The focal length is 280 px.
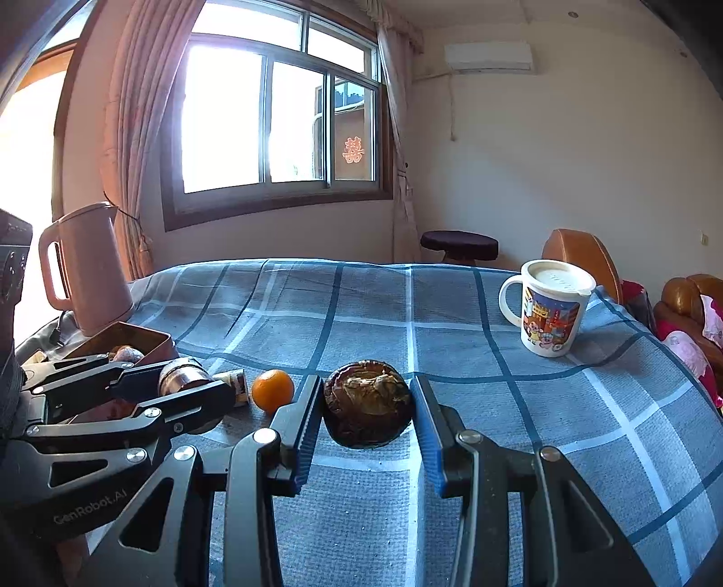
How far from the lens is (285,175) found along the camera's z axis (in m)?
1.522

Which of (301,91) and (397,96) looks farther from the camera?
(397,96)

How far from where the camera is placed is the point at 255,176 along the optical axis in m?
1.350

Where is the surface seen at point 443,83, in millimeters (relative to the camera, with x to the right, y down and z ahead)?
(714, -2070, 1818)

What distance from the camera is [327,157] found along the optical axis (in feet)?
5.523

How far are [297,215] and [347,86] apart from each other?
120.4cm

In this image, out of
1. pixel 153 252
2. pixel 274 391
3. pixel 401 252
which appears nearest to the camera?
pixel 274 391

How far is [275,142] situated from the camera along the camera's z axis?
4.508 feet

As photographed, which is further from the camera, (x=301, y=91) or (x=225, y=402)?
(x=301, y=91)

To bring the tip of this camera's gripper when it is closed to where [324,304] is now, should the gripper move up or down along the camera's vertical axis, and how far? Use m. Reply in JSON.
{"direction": "up", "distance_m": 0.046}

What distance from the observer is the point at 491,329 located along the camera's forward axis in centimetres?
34.3

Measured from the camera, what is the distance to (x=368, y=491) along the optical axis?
0.505 ft

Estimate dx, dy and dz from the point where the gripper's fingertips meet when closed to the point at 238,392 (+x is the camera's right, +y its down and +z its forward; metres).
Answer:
(-0.108, 0.032, 0.082)

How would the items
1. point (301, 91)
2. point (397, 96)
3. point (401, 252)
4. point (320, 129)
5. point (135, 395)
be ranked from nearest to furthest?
point (135, 395) < point (301, 91) < point (320, 129) < point (397, 96) < point (401, 252)

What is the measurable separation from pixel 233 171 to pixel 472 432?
1576 mm

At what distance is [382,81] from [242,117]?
54.02 inches

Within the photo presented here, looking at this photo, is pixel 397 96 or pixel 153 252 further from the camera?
pixel 397 96

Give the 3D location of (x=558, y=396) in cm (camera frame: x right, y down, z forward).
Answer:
(19.5, 8.6, 22.0)

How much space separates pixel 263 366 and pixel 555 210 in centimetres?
236.3

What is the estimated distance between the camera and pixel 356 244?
207.0 cm

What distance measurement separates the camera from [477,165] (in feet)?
6.568

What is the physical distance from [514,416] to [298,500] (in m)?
0.188

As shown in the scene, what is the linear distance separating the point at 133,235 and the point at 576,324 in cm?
129.6

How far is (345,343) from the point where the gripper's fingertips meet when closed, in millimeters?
196

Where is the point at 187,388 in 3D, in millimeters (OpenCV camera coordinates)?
(-86, 37, 111)

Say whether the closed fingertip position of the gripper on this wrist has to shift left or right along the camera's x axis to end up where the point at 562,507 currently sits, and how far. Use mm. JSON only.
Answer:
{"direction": "right", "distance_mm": 48}

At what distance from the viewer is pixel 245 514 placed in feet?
0.153
